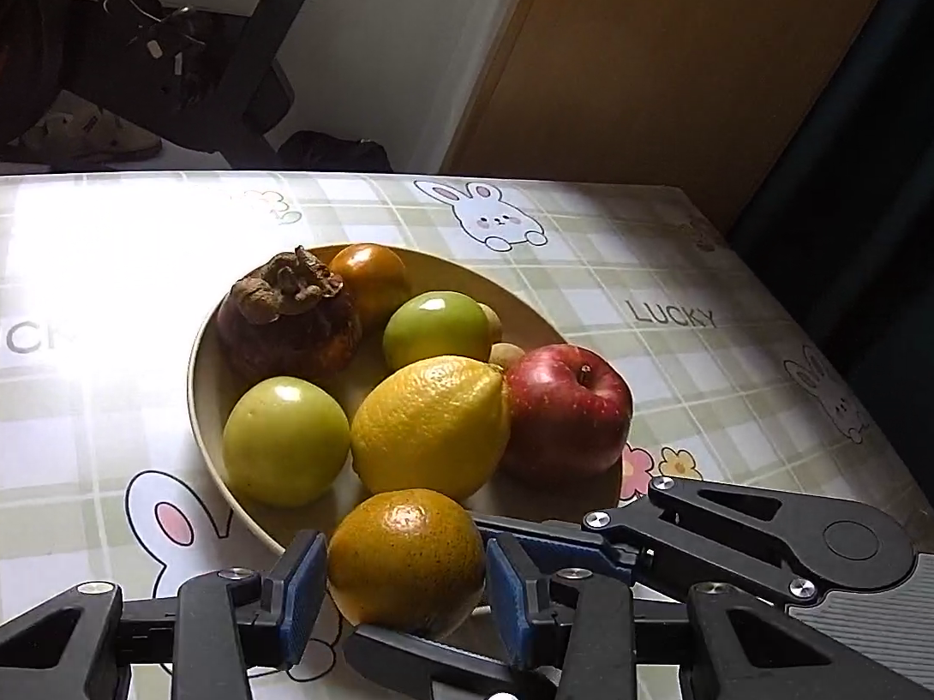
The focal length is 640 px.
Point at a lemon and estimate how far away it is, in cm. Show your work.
Location: (431, 427)
Edge pixels: (351, 418), (509, 434)
Size in pixels = √((509 − 351)² + (434 − 418)²) = 159 px
Actual size ≈ 5.8 cm
Distance = focal length × actual size / size in pixels = 640 × 5.8 / 159 = 23.3 cm
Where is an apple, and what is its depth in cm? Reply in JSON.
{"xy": [568, 412], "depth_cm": 24.7}
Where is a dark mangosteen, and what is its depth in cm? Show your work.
Location: (290, 318)
Edge pixels: (220, 344), (352, 298)
Size in pixels = √((352 − 220)² + (344 − 298)²) = 140 px
Actual size ≈ 5.6 cm
Distance = focal length × actual size / size in pixels = 640 × 5.6 / 140 = 25.6 cm
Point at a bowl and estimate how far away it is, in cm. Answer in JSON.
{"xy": [211, 433], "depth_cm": 23.6}
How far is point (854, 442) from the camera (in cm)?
41.6
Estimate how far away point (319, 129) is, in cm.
124.2
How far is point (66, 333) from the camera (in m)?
0.267
